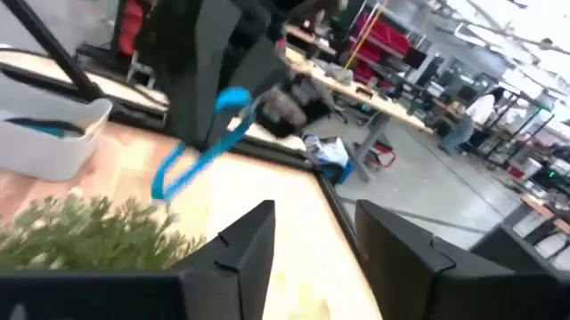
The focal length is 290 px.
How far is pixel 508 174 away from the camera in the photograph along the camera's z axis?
4.97m

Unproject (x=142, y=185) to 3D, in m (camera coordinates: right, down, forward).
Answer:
(-0.227, 0.037, 0.456)

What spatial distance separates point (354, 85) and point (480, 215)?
2.65 m

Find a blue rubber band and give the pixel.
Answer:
[198,153]

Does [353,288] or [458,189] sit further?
[458,189]

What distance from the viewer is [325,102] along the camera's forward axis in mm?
223

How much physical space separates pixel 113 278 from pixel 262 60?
14.6 cm

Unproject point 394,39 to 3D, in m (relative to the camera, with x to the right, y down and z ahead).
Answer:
(1.806, -2.029, 4.738)

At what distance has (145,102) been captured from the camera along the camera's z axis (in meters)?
0.62

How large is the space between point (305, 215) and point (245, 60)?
483 mm

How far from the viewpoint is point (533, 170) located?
15.542 ft

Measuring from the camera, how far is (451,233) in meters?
2.94

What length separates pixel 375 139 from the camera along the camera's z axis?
10.382 feet

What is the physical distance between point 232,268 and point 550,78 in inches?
248.57

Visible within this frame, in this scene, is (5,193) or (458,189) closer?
(5,193)

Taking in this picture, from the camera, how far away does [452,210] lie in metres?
3.52

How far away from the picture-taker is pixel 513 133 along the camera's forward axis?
4.85 m

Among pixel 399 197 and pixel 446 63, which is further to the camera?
pixel 446 63
